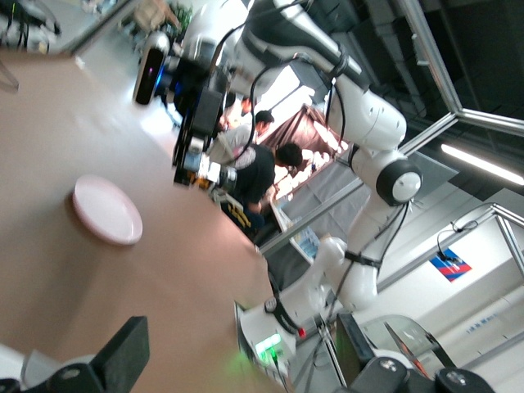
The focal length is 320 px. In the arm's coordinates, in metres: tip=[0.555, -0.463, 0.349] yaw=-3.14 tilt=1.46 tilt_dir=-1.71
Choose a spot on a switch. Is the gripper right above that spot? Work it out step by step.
Switch: at (199, 159)
Where the gripper would land: below the picture
Offset right in the picture ≈ -0.083 m
Offset up in the picture ≈ 0.297 m
Picture right, in the arm's axes = (cos(yaw), sin(yaw)) = (cos(-3.14), sin(-3.14)) = (-1.000, -0.002)
Picture up, in the arm's axes = (-sin(yaw), cos(yaw)) = (0.002, -1.000)
Move = offset right · picture right + offset up · picture up = -0.083 · (-1.000, -0.002) + 0.297 · (0.002, -1.000) = (0.084, -0.297) m
New position = tip + move = (0.555, -0.463) + (0.084, -0.297) = (0.639, -0.760) m
Length of the move = √(0.084² + (-0.297)²) = 0.309 m
Lined up (within 0.02 m)? 0.309 ≥ 0.02, so no
